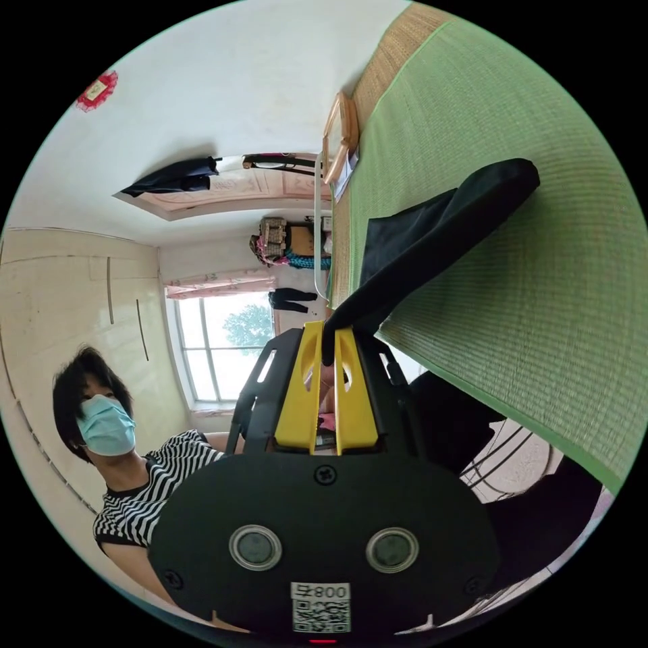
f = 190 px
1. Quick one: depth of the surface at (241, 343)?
15.3 feet from the camera.
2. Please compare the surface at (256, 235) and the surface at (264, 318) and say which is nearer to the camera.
Going with the surface at (256, 235).
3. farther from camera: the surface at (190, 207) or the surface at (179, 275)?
The surface at (179, 275) is the more distant one.
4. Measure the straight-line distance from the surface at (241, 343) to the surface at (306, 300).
It comes to 6.8 feet.
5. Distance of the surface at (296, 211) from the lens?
Roughly 8.8 feet.
